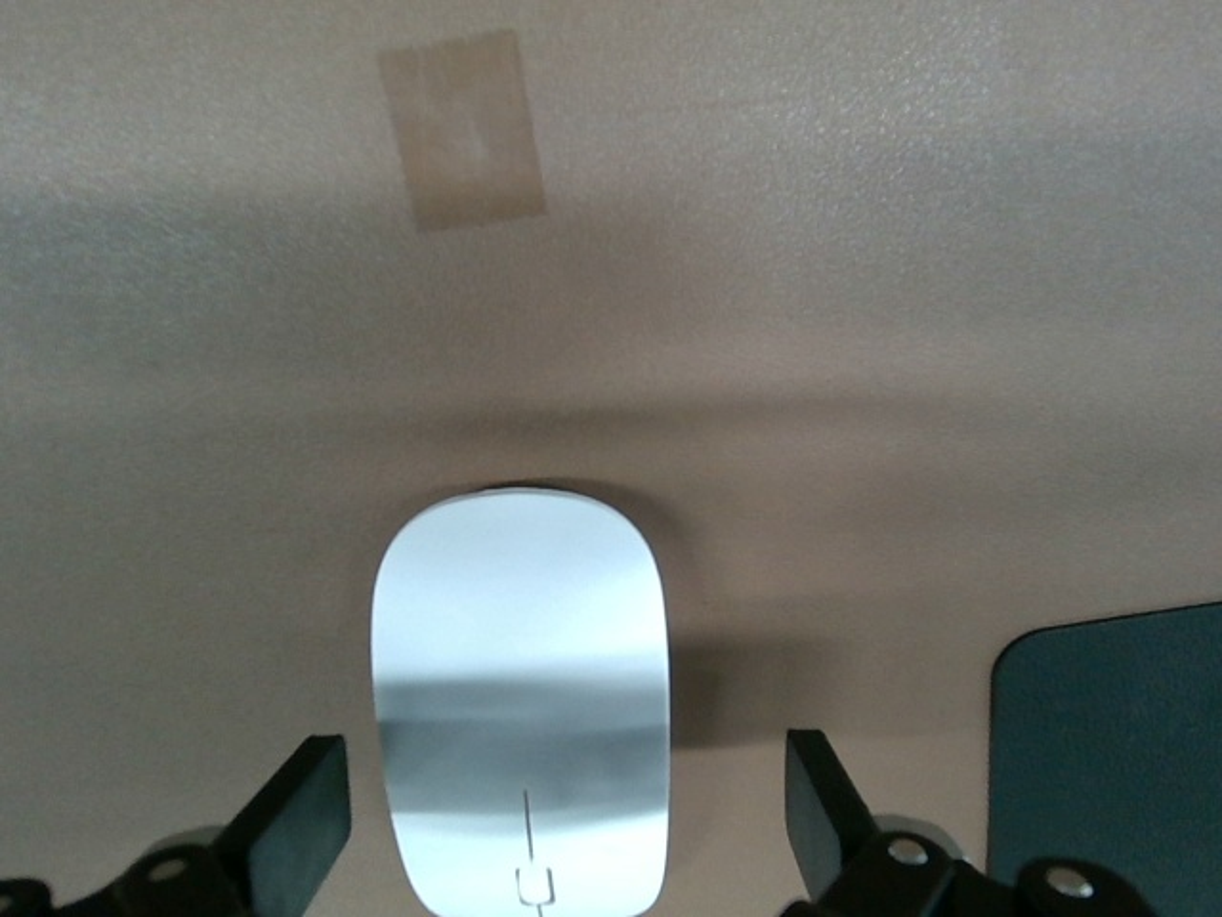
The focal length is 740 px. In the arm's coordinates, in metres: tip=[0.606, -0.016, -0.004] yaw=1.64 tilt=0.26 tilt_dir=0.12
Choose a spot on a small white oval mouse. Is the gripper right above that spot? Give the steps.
Small white oval mouse: at (524, 673)
Going straight down, the gripper lands at: (570, 746)
Gap right in the picture ≈ -0.007 m
Gap up in the picture ≈ 0.026 m
Picture right, in the arm's axes = (cos(yaw), sin(yaw)) = (cos(1.64), sin(1.64)) = (-0.069, 0.998)
Picture up, in the arm's axes = (-sin(yaw), cos(yaw)) = (-0.998, -0.069)
Move = gap right × picture right + gap up × picture up = -0.007 × (-0.069, 0.998) + 0.026 × (-0.998, -0.069) = (-0.025, -0.009) m
Goal = tip + move = (0.606, -0.016) + (-0.025, -0.009) = (0.581, -0.025) m
Length of the move = √((-0.025)² + (-0.009)²) = 0.027 m
Lined up (within 0.02 m)? 0.027 ≥ 0.02, so no
